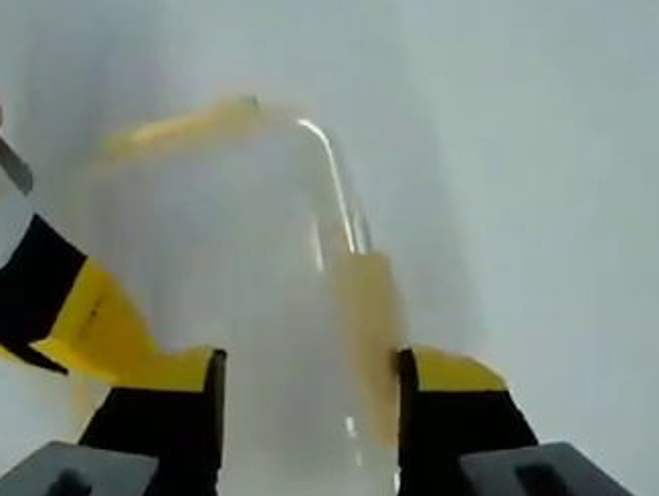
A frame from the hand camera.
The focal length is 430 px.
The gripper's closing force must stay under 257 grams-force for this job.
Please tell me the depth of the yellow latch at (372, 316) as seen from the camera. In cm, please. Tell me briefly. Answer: The depth is 20.0cm.
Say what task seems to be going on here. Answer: Handling a clear latched container
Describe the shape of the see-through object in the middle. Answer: It is roughly rectangular with rounded corners.
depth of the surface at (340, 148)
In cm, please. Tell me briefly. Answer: That's 20.7cm.
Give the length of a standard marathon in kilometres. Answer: About 42.2 kilometres
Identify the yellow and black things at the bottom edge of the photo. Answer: They are the fingers of the gripper.
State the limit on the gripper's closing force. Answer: 257 grams-force
